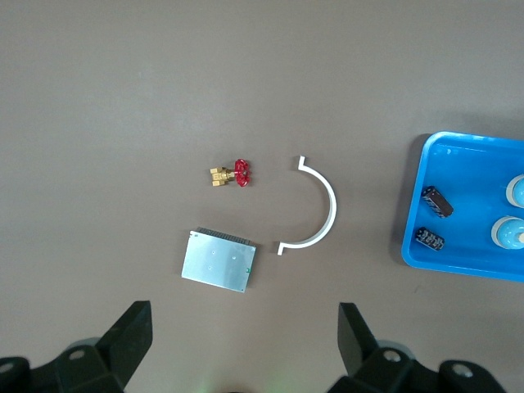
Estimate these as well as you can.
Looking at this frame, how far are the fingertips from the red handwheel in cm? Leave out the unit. 44
